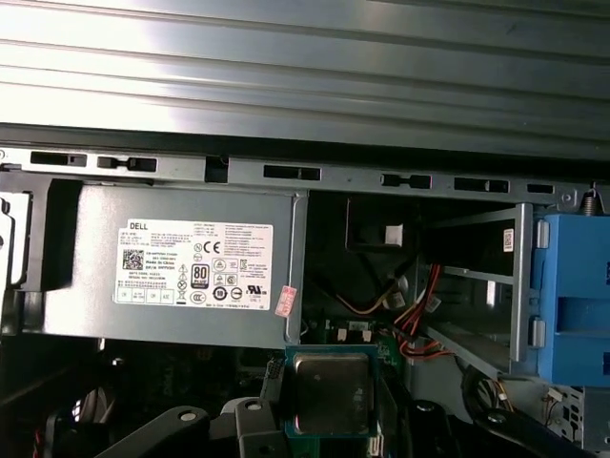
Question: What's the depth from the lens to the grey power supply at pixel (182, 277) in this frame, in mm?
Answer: approx. 187 mm

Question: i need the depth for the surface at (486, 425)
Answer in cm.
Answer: approx. 10.2 cm

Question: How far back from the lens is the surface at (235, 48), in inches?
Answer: approx. 13.8 in

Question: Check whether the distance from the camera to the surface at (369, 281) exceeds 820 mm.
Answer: no

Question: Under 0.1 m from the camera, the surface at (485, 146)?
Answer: no

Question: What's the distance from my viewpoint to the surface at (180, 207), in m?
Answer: approx. 0.188 m

